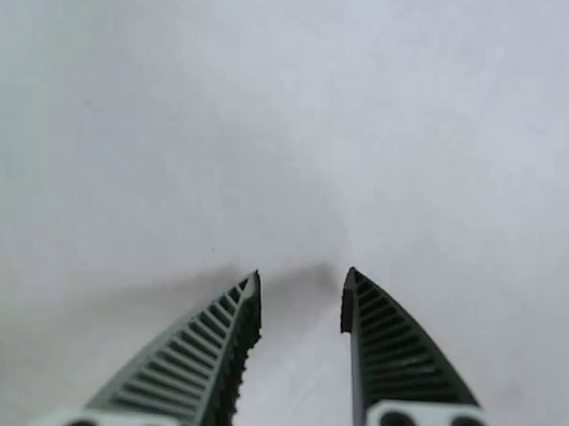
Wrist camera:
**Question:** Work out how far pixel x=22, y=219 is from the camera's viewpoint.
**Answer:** 121 millimeters

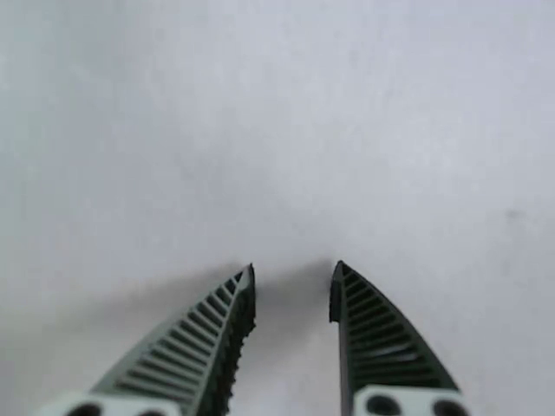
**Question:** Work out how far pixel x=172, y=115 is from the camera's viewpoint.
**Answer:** 125 millimeters

